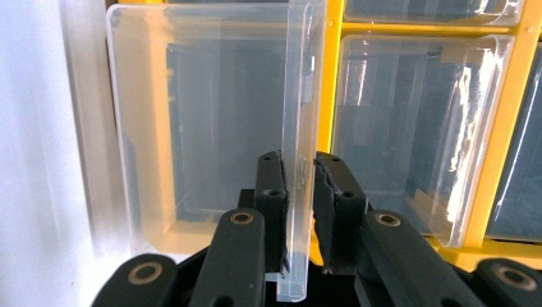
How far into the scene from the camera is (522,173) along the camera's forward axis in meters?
0.16

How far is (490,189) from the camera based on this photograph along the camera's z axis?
153mm

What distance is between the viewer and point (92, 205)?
4.73 inches

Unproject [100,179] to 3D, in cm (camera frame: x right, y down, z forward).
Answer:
(-7.8, 1.2, 12.6)

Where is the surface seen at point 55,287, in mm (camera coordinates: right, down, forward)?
(-90, 56, 116)

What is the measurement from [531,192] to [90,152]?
23.4cm

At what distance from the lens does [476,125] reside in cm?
15.0

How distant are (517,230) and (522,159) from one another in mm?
46

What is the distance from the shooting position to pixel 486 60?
0.14 metres

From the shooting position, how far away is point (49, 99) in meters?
0.11

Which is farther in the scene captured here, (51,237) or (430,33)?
(430,33)

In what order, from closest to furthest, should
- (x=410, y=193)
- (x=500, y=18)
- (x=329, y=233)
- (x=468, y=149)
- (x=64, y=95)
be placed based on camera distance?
(x=329, y=233), (x=64, y=95), (x=500, y=18), (x=468, y=149), (x=410, y=193)

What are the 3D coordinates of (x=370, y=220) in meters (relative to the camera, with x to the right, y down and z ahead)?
(0.024, 0.016, 0.068)

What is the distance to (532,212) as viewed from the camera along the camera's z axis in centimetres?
16.5

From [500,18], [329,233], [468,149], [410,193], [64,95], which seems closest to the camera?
[329,233]

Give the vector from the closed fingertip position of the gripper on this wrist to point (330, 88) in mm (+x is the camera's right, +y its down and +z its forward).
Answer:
(22, -40, 32)

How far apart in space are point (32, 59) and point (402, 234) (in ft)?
0.45

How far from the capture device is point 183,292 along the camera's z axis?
0.201ft

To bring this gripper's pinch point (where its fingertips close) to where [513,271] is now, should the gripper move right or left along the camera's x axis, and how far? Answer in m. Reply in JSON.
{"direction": "right", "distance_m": 0.041}

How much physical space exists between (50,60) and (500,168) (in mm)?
213

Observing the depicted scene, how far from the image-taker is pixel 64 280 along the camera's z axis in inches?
4.51

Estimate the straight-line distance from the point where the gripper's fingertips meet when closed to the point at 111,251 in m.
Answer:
0.11

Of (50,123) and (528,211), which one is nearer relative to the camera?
(50,123)

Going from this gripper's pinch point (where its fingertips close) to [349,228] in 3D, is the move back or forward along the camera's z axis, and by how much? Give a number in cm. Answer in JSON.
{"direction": "back", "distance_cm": 3.9}

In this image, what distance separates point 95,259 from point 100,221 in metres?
0.02
